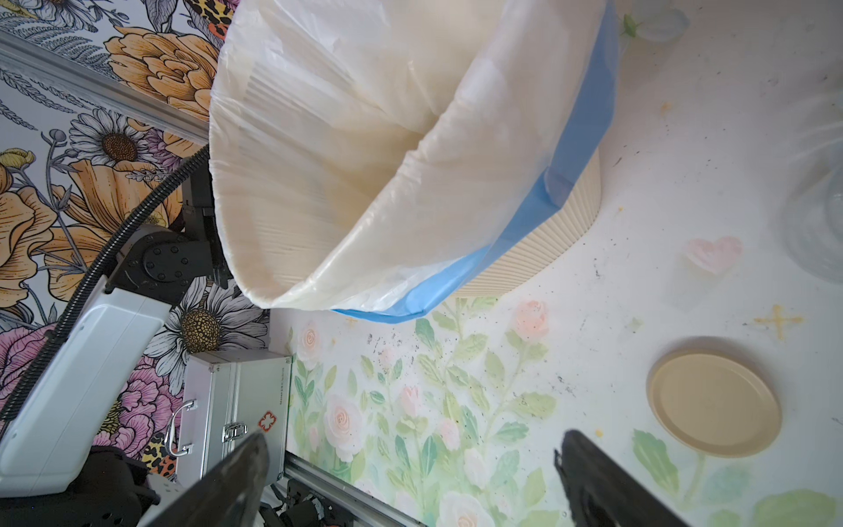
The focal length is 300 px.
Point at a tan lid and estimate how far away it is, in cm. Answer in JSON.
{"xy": [712, 403], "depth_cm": 25.6}
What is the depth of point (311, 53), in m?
0.264
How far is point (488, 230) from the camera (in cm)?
13.9
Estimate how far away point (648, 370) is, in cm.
29.3
